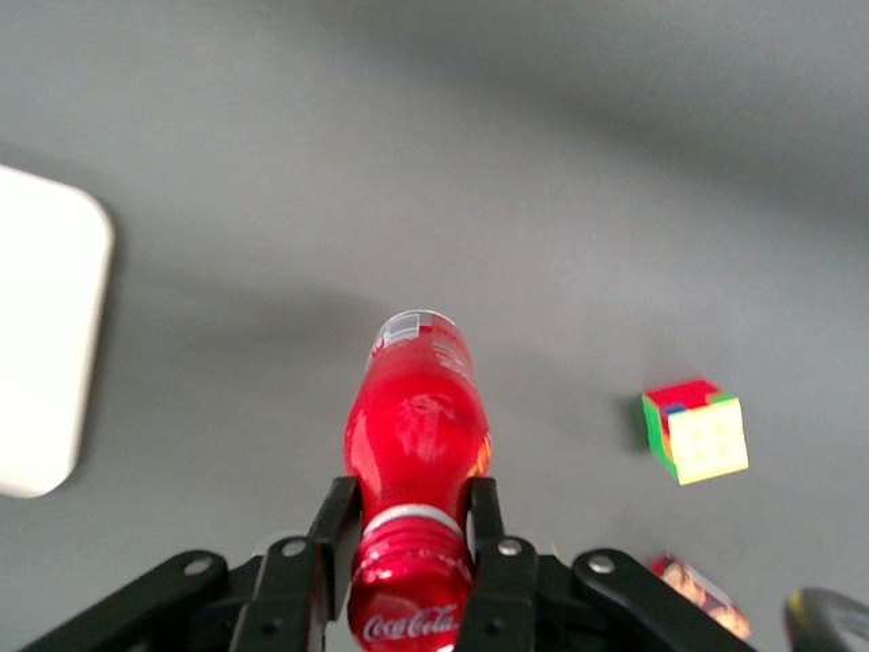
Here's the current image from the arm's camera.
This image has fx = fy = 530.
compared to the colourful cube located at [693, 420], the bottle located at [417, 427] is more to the left in this shot.
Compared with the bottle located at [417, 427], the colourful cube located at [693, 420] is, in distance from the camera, farther.
